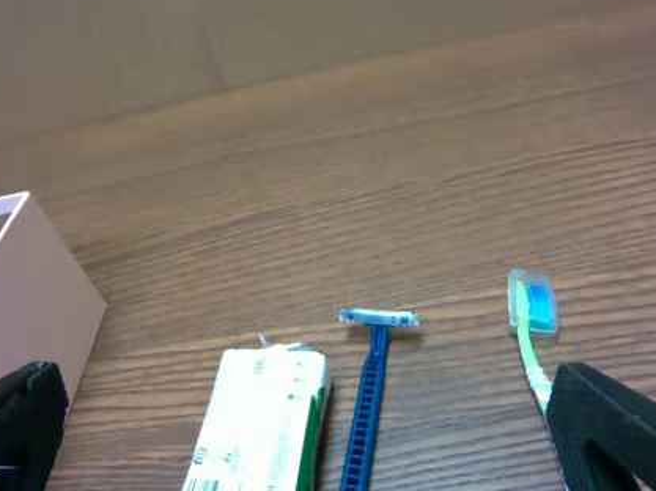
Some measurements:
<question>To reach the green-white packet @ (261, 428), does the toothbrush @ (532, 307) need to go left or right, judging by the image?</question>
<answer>left</answer>
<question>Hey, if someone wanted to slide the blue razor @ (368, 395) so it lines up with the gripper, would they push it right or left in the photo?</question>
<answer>left</answer>
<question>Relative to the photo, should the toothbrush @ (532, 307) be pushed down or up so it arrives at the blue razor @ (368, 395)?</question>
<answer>down</answer>
